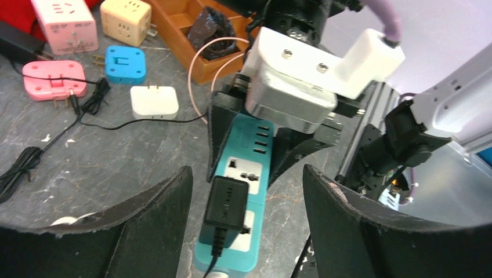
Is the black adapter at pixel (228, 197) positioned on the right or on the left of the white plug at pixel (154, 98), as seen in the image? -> right
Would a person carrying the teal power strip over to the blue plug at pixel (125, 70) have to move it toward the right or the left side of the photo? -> left
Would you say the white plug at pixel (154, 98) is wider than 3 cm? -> yes
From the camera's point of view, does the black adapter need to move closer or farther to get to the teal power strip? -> farther
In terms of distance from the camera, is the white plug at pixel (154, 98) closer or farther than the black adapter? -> farther
